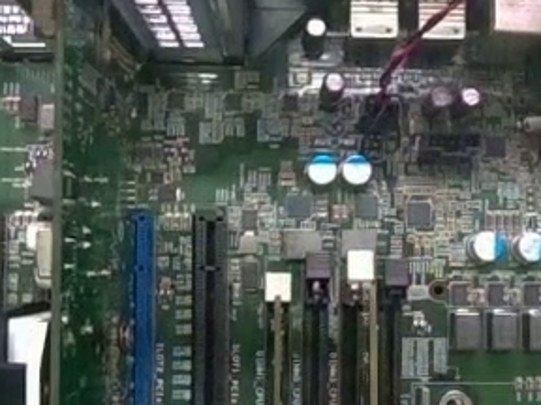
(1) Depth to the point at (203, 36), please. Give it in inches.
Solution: around 7.5 inches
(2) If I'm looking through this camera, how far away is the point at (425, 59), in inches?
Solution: around 8.1 inches
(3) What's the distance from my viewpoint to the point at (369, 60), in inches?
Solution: around 8.2 inches
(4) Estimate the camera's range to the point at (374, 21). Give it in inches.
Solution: around 7.8 inches
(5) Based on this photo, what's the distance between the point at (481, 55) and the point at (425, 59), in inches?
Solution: around 0.6 inches
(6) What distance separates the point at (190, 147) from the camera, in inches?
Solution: around 8.3 inches
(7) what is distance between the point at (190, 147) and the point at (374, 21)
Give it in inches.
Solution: around 2.4 inches
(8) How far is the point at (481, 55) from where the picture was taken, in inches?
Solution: around 8.0 inches
